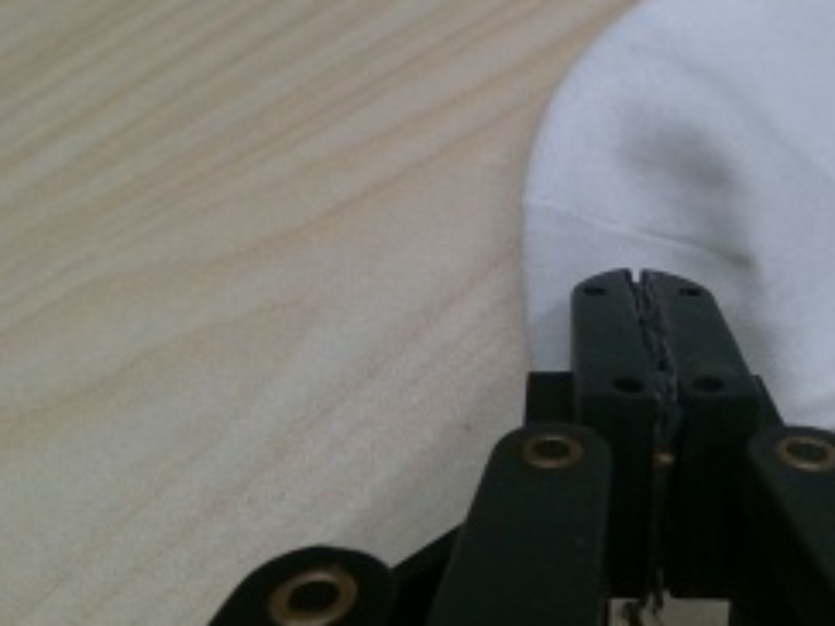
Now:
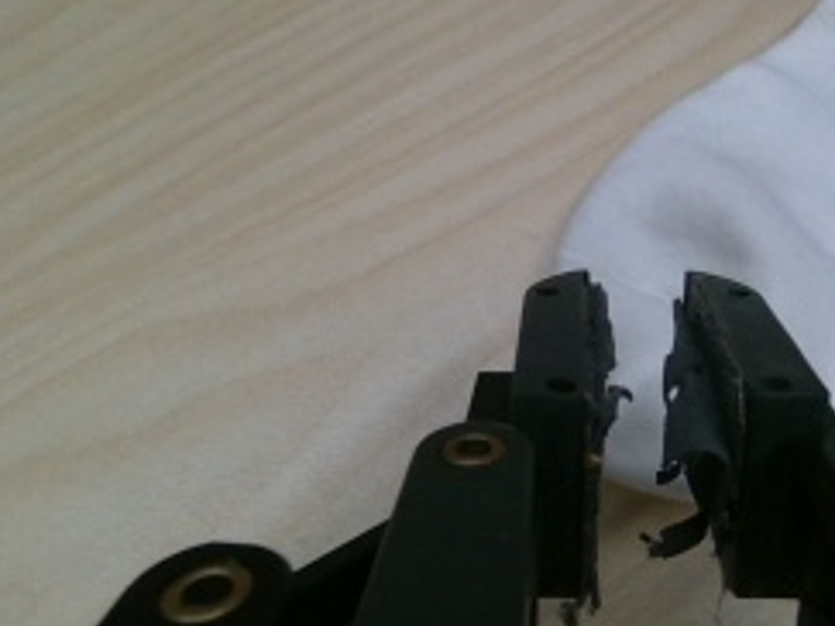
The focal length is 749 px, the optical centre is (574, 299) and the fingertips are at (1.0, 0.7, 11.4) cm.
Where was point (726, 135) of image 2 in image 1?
[694, 42]
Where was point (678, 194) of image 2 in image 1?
[647, 115]
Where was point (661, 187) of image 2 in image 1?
[627, 109]
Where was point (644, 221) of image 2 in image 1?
[612, 151]
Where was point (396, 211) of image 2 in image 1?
[353, 150]
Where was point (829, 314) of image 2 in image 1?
[827, 237]
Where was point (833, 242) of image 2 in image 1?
[827, 155]
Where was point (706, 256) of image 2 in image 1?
[683, 184]
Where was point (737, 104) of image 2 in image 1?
[701, 5]
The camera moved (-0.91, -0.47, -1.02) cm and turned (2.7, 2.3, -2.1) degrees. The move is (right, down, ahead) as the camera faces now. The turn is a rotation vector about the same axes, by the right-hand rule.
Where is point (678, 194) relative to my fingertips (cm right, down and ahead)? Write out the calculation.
Match in image 1: (647, 115)
Lens distortion: small
With the camera's turn undone = (647, 115) rotated by (-2.7, -2.3, 2.1) degrees = (622, 155)
Shift in x = 622 - 678 = -56 px
Pixels from centre = 622 - 574 = 48 px
Depth = (focal length * move right - pixels from centre * move ahead) / shift = (749 * (-0.91) - 48 * (-1.02)) / (-56) = (-681.59 - (-48.96)) / (-56) = -632.63 / (-56) = 11.3 cm
Right of the camera = (x - centre x) * depth / focal length = (678 - 574) * 11.3 / 749 = 1.6 cm
Down from the camera = (y - centre y) * depth / focal length = (194 - 299) * 11.3 / 749 = -1.6 cm
Offset = (right, down, depth) - fingertips = (1.6, -1.6, 11.3) - (1.0, 0.7, 11.4) = (0.6, -2.3, -0.1) cm
Between the fingers? no
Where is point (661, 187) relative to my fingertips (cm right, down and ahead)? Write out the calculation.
Match in image 1: (627, 109)
Lens distortion: small
With the camera's turn undone = (627, 109) rotated by (-2.7, -2.3, 2.1) degrees = (603, 148)
Shift in x = 603 - 661 = -58 px
Pixels from centre = 603 - 574 = 29 px
Depth = (focal length * move right - pixels from centre * move ahead) / shift = (749 * (-0.91) - 29 * (-1.02)) / (-58) = (-681.59 - (-29.58)) / (-58) = -652.01 / (-58) = 11.2 cm
Right of the camera = (x - centre x) * depth / focal length = (661 - 574) * 11.2 / 749 = 1.3 cm
Down from the camera = (y - centre y) * depth / focal length = (187 - 299) * 11.2 / 749 = -1.7 cm
Offset = (right, down, depth) - fingertips = (1.3, -1.7, 11.2) - (1.0, 0.7, 11.4) = (0.3, -2.4, -0.2) cm
Between the fingers? no
